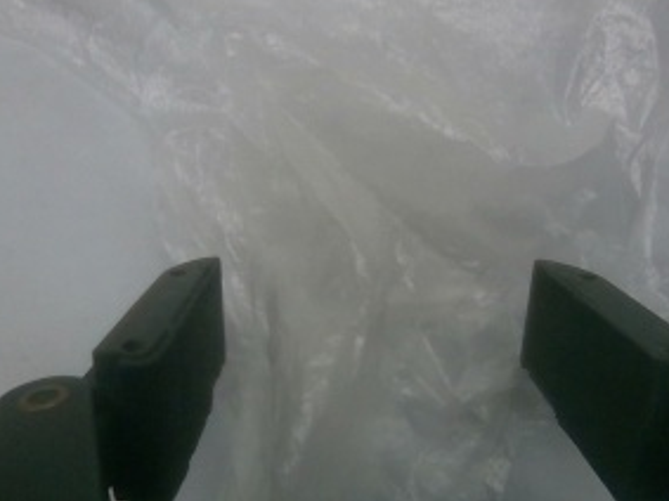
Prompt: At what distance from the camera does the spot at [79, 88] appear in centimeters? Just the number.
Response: 13.4

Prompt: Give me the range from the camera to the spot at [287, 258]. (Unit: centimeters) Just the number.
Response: 10.4

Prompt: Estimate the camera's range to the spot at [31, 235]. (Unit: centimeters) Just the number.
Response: 12.5

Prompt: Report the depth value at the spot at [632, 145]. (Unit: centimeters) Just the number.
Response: 13.2

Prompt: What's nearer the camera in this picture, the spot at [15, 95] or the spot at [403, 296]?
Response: spot at [403, 296]

